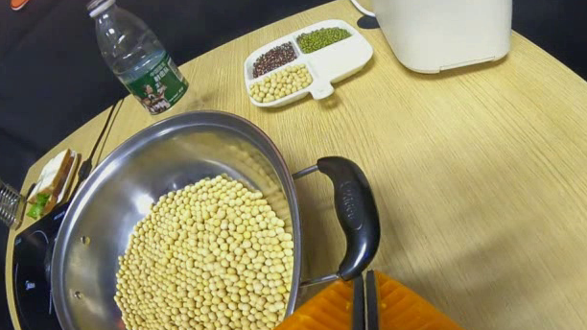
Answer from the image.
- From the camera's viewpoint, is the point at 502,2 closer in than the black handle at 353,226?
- no
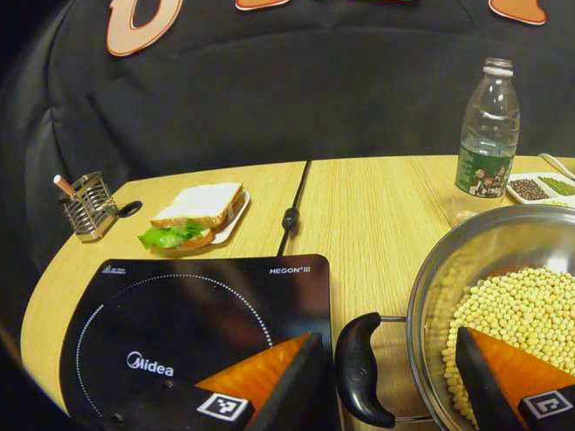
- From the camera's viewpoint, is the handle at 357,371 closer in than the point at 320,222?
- yes
